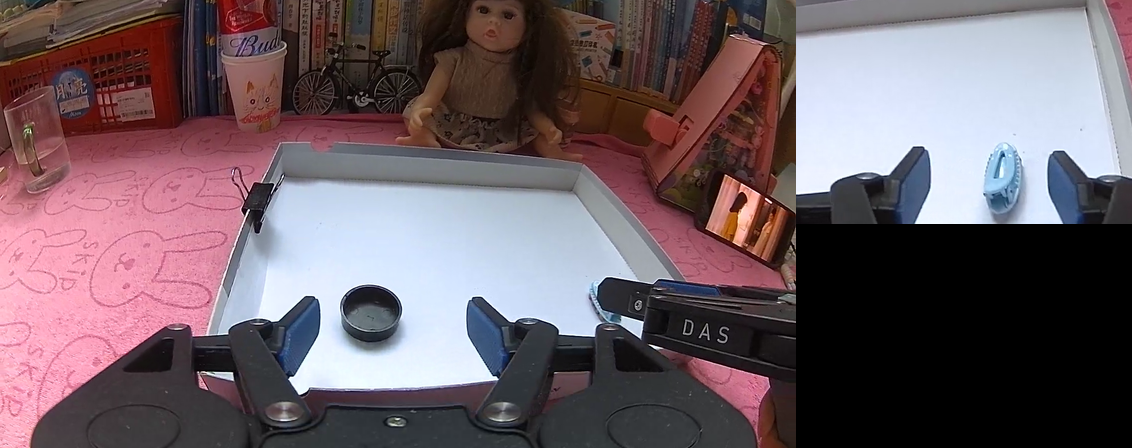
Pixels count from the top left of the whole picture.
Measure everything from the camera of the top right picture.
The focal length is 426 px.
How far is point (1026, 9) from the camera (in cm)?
32.0
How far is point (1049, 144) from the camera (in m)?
0.22
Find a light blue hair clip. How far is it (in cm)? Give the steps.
Pixel: (1003, 184)
Endpoints: (984, 178), (1022, 181)
Size in pixels = sqrt((1022 - 984)^2 + (181 - 178)^2) = 38 px
Physical size: about 1.7 cm
Distance from the camera = focal length * physical size / size in pixels = 426 * 1.7 / 38 = 19.1 cm
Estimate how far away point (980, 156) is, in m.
0.21
